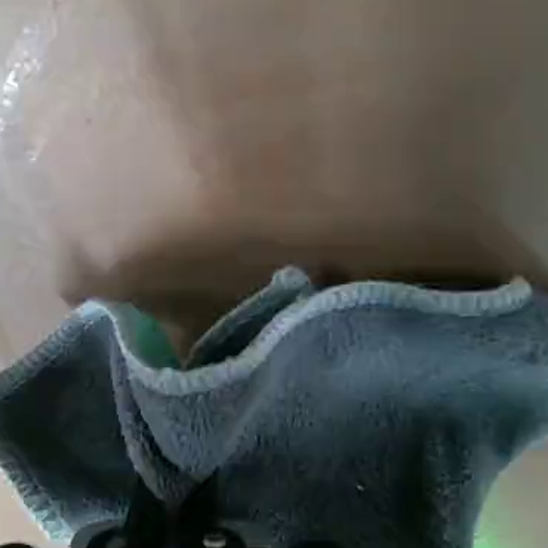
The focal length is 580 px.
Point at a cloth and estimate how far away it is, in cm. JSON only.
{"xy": [356, 413], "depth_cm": 14.3}
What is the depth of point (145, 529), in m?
0.12
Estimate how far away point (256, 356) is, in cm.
12.6
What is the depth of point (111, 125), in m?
0.12
